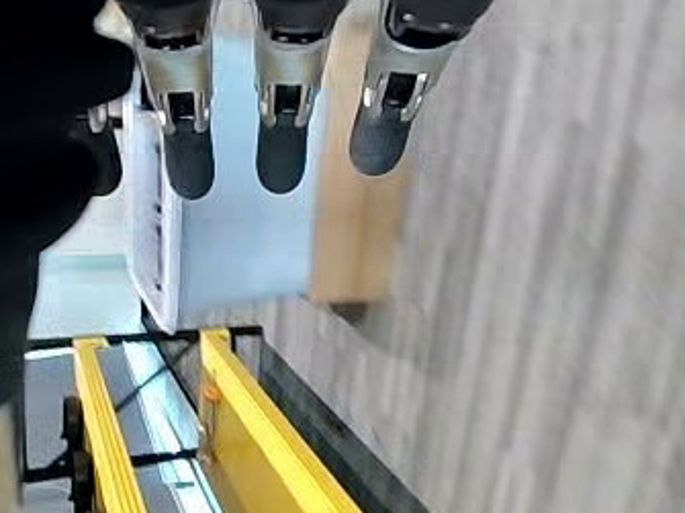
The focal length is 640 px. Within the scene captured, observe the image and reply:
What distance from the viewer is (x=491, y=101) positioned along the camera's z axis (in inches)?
34.56

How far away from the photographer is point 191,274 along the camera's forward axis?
0.950m

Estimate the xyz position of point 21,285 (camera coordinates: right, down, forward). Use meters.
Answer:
(-0.031, 0.003, 0.059)

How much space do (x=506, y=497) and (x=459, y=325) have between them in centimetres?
23.8

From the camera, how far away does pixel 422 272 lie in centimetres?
103.0

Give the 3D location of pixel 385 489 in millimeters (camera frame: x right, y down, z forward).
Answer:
(75, 420, 1162)

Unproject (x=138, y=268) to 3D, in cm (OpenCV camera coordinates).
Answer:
(-41.3, 2.5, 125.9)

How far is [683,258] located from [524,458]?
33.4cm

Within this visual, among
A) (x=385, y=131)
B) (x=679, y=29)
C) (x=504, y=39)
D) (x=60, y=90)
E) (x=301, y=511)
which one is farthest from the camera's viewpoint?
(x=301, y=511)

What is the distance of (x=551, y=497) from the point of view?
2.691 feet

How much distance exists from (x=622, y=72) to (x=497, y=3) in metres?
0.217

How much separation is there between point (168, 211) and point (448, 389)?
1.613 feet

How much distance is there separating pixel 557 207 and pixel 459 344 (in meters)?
0.260

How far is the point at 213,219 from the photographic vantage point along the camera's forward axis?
943 millimetres

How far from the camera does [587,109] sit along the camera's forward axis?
75.0cm

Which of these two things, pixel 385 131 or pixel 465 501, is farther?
pixel 465 501

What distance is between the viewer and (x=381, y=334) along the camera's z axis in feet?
3.745

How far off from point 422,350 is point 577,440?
0.304 m

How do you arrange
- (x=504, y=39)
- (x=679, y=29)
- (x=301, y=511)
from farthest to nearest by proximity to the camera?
(x=301, y=511), (x=504, y=39), (x=679, y=29)

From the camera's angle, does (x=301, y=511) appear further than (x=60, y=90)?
Yes

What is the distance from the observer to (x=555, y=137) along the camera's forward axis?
79.0 centimetres

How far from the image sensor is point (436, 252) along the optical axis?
0.994 m

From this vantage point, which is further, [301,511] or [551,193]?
[301,511]
